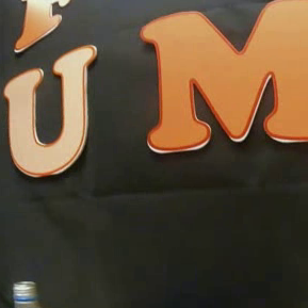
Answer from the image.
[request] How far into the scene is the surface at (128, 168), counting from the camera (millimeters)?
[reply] Roughly 637 mm.
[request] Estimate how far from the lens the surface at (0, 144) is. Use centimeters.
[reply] It's roughly 80.7 cm from the lens.
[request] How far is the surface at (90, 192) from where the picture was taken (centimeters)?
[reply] 66.9 cm.
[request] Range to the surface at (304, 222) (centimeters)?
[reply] The camera is 49.4 cm from the surface at (304, 222).
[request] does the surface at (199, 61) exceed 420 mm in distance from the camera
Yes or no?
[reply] Yes
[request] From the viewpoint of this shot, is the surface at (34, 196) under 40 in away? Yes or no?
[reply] Yes
